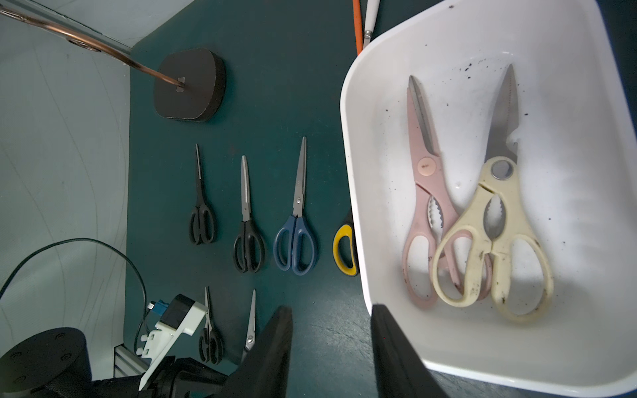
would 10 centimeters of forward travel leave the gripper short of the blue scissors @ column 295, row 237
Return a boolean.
True
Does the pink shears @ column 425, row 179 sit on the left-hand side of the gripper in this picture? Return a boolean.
False
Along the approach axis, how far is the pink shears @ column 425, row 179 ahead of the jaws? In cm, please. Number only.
14.0
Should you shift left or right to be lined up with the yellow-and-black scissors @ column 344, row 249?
right
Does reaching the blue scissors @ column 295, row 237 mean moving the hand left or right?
left
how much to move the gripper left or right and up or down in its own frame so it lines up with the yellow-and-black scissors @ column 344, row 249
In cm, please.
2.1 right, 8.7 down
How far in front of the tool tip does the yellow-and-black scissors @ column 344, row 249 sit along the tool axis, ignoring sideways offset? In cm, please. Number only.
15.2
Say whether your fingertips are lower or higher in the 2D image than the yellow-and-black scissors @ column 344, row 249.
Lower
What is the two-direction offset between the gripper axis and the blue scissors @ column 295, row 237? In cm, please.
4.1 left, 9.0 down
